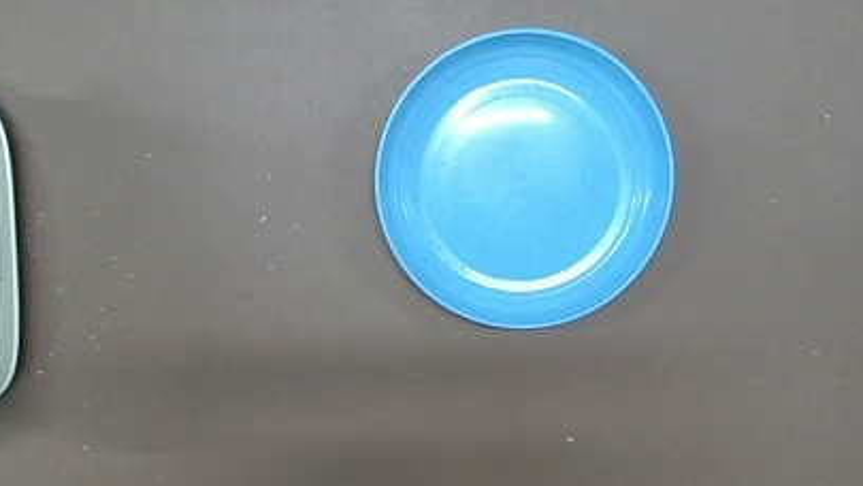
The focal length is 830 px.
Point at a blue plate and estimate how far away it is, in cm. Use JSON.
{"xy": [525, 163], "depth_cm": 56.0}
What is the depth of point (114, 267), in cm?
58.4
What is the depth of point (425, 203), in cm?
56.4
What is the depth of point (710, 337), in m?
0.583
